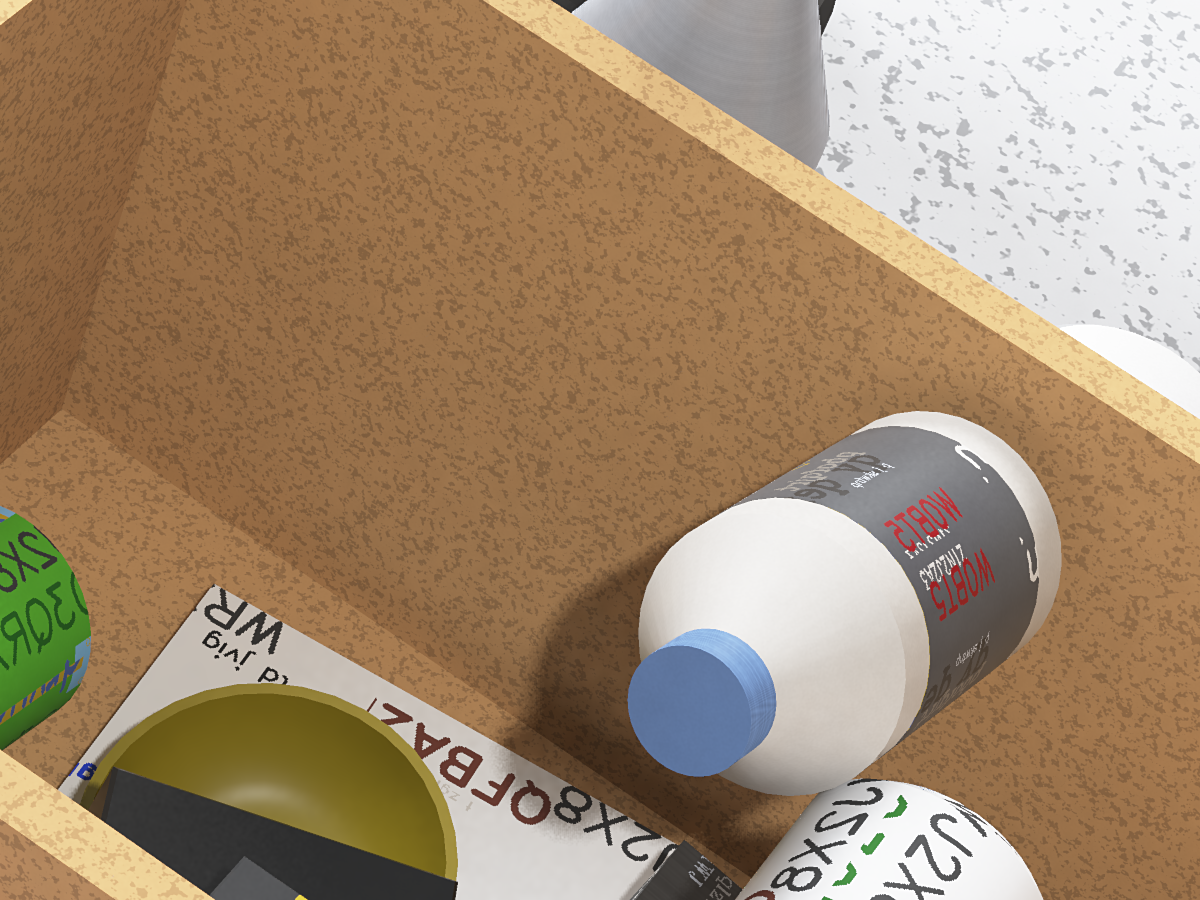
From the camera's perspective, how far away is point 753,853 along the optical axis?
3.873 feet

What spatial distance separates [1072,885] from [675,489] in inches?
5.80

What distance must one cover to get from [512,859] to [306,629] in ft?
0.316

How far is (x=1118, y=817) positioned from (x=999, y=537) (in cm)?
12.8

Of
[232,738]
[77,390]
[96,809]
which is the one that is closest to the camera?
[96,809]

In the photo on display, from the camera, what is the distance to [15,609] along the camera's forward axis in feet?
3.476

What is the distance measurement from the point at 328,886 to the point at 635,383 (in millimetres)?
161

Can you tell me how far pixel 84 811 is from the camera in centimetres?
86.0

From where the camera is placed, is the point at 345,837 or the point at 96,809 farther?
the point at 345,837

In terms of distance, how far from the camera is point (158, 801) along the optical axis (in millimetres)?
1027

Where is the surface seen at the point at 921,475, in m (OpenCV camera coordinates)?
(0.075, 0.006, 1.001)

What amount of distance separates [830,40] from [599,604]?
34.6cm

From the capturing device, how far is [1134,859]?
1.108m

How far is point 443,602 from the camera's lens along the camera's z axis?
118.9 cm

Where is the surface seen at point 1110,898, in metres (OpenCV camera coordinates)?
(0.133, 0.117, 1.120)

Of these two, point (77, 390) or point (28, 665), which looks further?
point (77, 390)

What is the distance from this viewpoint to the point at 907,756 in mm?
1130

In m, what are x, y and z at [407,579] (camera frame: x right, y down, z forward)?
(-0.054, 0.036, 1.191)

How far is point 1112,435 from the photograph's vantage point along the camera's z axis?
3.395 feet

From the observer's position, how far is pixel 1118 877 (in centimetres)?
111.5

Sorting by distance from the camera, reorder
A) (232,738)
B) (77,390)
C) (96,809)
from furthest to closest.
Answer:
(77,390) → (232,738) → (96,809)

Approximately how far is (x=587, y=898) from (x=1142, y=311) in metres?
0.349
